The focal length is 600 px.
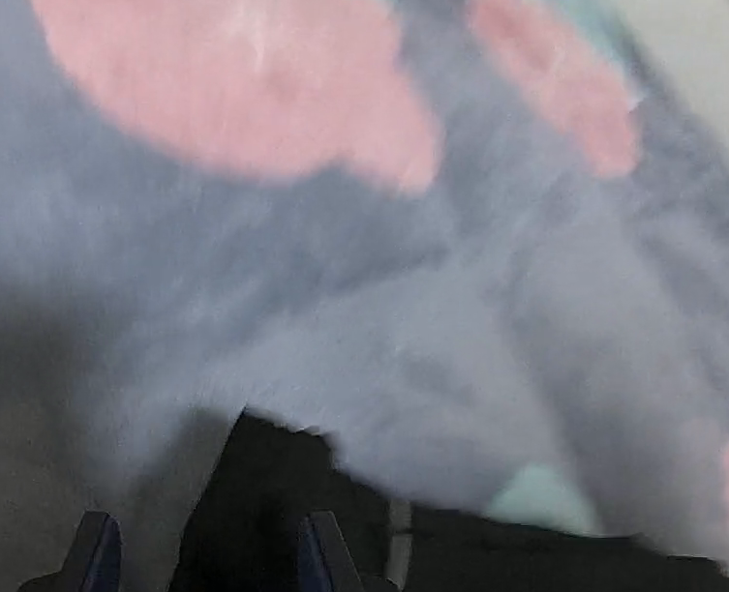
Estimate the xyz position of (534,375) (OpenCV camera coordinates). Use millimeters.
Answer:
(91, 39, 307)

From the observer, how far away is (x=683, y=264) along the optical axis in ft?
1.595

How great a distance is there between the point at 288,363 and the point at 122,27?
0.174 meters

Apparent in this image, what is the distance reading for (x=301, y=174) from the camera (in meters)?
0.262

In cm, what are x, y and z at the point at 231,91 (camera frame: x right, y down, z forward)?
(-5.7, -9.6, 26.0)

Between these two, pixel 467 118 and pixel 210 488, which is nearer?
pixel 210 488

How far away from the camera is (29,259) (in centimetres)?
17.9

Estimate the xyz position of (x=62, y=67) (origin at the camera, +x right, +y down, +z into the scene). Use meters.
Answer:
(-0.121, -0.101, 0.217)

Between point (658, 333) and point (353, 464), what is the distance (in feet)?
0.982

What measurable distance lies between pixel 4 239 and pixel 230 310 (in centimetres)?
8.7

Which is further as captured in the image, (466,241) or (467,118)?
(467,118)

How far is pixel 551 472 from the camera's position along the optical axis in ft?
0.935

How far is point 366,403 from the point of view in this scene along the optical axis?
23.6 centimetres

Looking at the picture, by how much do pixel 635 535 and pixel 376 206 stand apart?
238 mm

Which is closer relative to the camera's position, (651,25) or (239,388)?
(239,388)

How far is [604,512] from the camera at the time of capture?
30.0 cm

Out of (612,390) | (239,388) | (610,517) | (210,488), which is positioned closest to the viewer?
(210,488)

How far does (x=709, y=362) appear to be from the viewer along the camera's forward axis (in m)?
0.452

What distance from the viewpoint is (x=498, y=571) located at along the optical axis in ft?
0.745

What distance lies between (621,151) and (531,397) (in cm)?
30.8

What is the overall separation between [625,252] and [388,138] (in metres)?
0.226

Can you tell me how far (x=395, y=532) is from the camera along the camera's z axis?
0.693ft

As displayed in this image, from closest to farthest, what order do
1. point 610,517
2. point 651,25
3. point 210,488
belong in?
point 210,488
point 610,517
point 651,25
